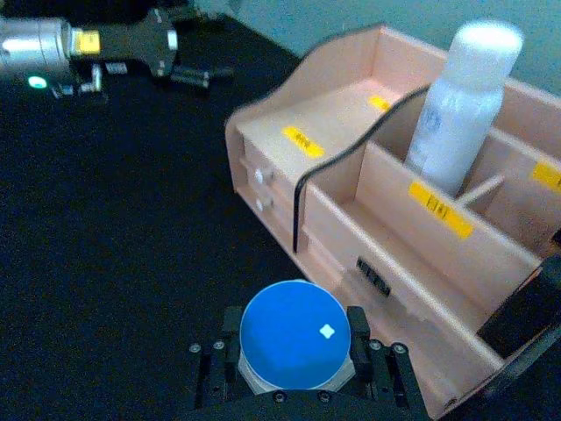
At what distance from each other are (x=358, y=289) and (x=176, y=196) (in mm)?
220

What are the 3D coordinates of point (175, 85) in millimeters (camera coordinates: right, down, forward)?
(-98, -120, 330)

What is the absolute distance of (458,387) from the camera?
19.6 centimetres

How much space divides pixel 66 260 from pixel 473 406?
0.33 m

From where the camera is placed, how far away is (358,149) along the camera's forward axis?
26.5 cm

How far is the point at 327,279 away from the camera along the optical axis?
29.7cm

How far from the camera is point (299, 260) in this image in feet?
1.02

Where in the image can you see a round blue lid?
(293, 334)

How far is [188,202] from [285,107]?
5.56 inches

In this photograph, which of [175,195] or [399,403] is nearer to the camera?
[399,403]

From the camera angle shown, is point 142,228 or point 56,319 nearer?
point 56,319

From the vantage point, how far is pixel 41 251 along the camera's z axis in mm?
323

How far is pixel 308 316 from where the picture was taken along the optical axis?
0.504ft

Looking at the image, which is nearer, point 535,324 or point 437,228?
point 535,324

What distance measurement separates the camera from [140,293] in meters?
0.29

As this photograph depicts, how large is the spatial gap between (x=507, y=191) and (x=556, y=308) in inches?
4.22

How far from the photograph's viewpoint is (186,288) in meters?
0.30

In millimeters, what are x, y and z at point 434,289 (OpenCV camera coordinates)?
(112, 57, 246)
